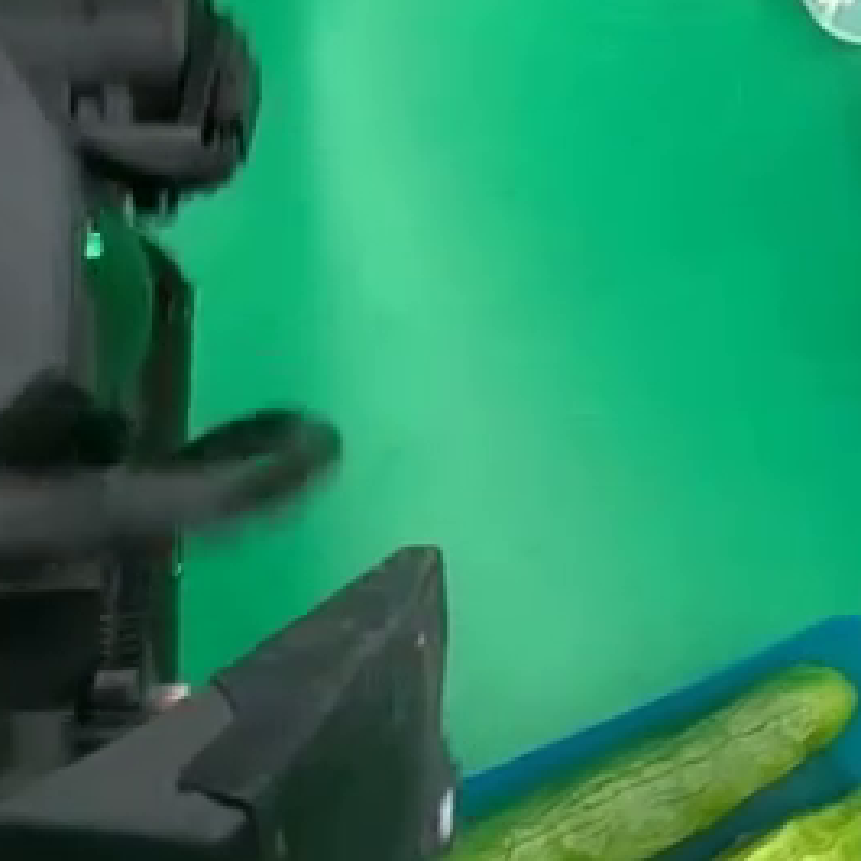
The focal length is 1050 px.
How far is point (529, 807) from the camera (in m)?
0.36
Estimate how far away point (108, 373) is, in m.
0.18
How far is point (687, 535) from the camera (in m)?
0.45
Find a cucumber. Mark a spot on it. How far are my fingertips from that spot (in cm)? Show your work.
Where the fingertips would meet: at (664, 597), depth ≈ 10.9 cm
Cucumber: at (665, 791), depth ≈ 36.3 cm
Forward = object depth - fingertip depth = 36.3 - 10.9 = 25.4 cm
Right of the fingertips ≈ 2.5 cm
Down from the fingertips ≈ 11.1 cm
Straight-line distance = √(forward² + right² + down²) = √(25.4² + 2.5² + 11.1²) = 27.8 cm
